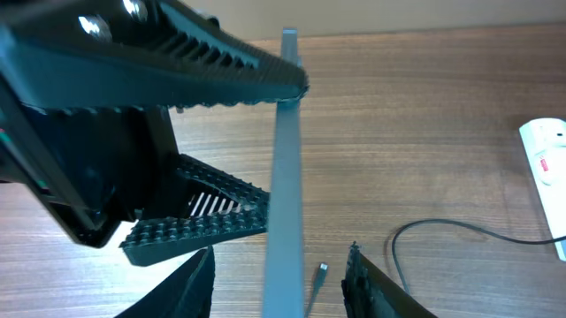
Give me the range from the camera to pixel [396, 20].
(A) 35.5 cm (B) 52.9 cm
(B)
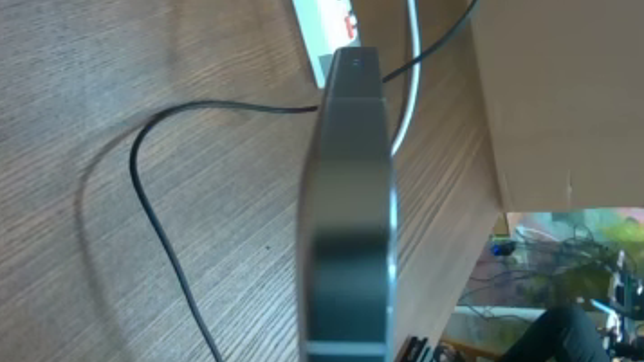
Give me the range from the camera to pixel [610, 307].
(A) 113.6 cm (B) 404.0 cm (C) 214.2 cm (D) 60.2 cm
(C)
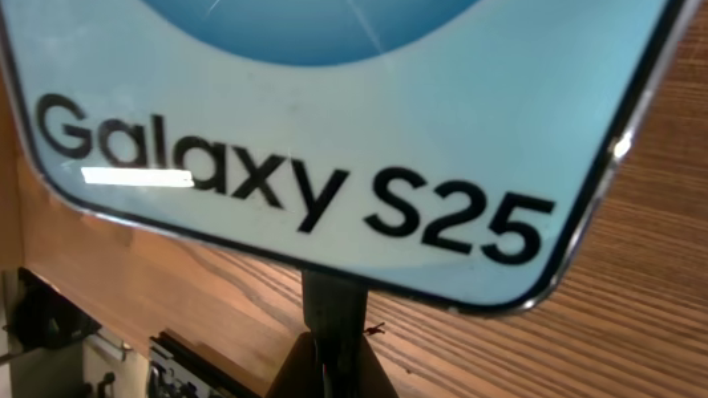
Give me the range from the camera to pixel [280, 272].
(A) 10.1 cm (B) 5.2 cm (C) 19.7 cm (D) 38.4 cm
(D)
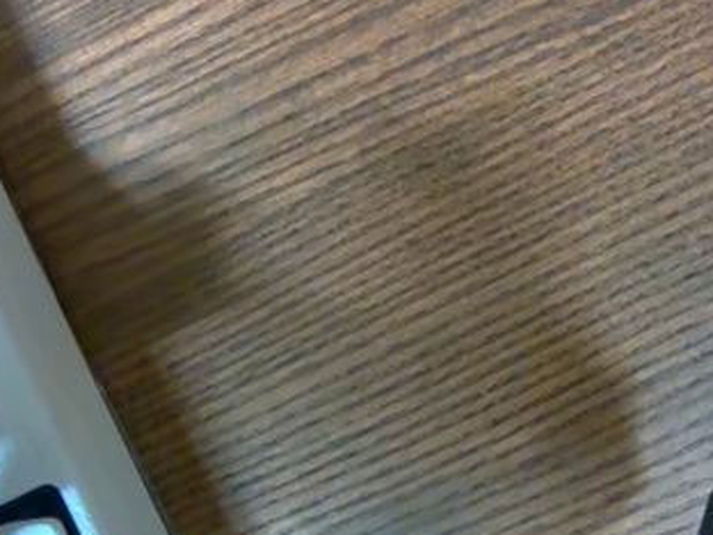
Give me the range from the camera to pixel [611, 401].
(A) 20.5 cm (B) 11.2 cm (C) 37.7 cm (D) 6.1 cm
(B)
